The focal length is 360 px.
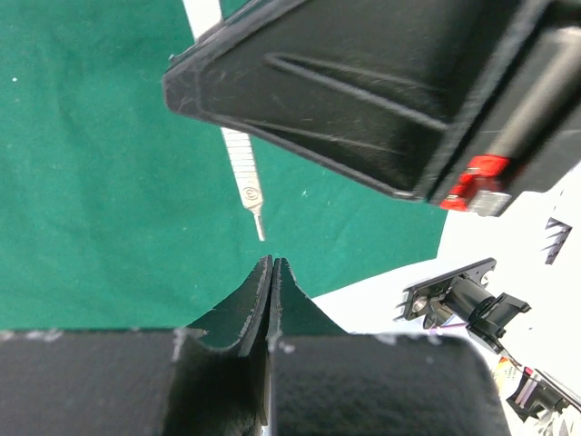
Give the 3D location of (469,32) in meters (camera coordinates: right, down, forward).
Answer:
(0.041, -0.043, 0.079)

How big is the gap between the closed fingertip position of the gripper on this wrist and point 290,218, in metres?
0.23

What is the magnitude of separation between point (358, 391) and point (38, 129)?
11.12 inches

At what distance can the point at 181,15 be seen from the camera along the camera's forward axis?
24.4 cm

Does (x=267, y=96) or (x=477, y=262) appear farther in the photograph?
(x=477, y=262)

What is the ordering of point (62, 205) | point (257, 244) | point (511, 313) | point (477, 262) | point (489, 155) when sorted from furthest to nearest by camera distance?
point (477, 262) → point (511, 313) → point (257, 244) → point (62, 205) → point (489, 155)

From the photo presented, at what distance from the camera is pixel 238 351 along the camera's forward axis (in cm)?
5.6

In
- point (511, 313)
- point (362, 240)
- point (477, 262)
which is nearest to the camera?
point (362, 240)

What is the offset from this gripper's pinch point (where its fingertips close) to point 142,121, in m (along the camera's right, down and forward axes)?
(-0.104, -0.092, 0.116)

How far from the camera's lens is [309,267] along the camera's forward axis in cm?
42.1

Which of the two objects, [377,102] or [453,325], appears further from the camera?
[453,325]

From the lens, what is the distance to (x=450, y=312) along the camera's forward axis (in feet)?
1.94

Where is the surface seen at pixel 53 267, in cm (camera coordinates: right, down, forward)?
(-19.0, 3.7, 28.5)

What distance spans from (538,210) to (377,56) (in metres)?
0.68

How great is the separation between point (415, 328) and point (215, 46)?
24.70 inches

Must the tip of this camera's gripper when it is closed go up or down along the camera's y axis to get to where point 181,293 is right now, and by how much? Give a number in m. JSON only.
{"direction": "down", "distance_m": 0.054}

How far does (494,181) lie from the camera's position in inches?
3.38

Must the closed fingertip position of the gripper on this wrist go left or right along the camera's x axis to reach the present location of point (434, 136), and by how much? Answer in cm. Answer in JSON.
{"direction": "right", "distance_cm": 4.1}

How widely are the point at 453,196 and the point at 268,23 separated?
2.50 inches

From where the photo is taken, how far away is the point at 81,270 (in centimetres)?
29.6

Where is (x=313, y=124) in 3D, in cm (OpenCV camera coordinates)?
(0.7, -2.8, 10.2)

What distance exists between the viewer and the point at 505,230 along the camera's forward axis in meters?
0.60

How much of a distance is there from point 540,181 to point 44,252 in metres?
0.32

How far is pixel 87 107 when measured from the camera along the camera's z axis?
245mm

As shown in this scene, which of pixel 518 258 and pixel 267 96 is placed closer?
pixel 267 96

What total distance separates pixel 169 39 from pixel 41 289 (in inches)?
8.72

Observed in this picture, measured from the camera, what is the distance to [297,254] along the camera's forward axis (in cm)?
40.3
